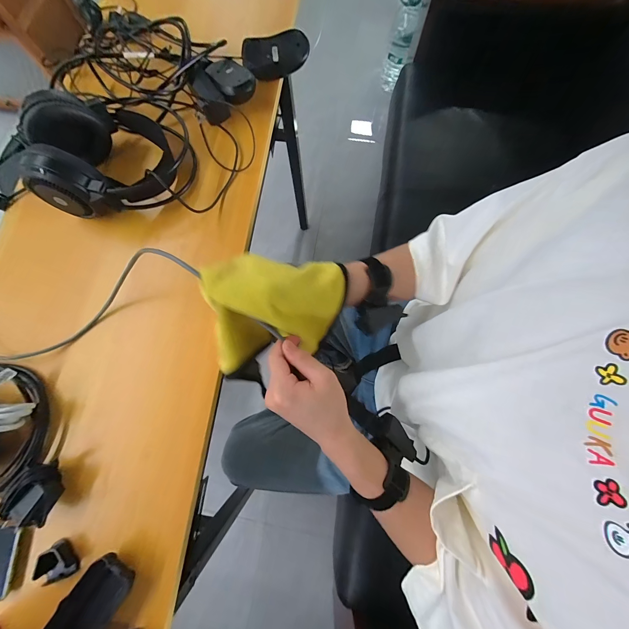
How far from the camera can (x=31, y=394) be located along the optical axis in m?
0.358

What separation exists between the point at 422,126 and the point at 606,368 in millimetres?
982

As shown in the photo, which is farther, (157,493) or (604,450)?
(157,493)

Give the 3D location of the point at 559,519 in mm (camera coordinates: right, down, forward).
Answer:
(156, 131, 174)

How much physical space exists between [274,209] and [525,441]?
3.544ft

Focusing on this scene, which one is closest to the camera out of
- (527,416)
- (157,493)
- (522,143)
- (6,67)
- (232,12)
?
(527,416)

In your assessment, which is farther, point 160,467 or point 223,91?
point 223,91

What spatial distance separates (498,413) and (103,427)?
49.0 centimetres

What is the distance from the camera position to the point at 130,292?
0.417m

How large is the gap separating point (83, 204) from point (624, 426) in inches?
23.37

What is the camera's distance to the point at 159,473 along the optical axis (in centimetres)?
38.1

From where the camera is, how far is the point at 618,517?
14.9cm

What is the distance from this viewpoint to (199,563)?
1.350 feet

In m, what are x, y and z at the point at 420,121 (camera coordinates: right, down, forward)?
(0.341, -0.617, 0.874)

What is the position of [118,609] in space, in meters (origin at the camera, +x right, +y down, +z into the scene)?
(-0.217, 0.328, 0.303)

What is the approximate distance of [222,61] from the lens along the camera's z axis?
0.459 metres

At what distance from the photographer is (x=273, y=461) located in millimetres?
547

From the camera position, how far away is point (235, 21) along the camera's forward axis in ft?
2.090

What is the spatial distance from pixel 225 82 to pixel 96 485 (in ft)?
2.048

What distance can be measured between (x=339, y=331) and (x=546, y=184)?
42.6 cm

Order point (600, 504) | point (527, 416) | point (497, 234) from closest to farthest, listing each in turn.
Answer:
1. point (600, 504)
2. point (527, 416)
3. point (497, 234)

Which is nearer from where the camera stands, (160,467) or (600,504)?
(600,504)

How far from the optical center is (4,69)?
113.0cm
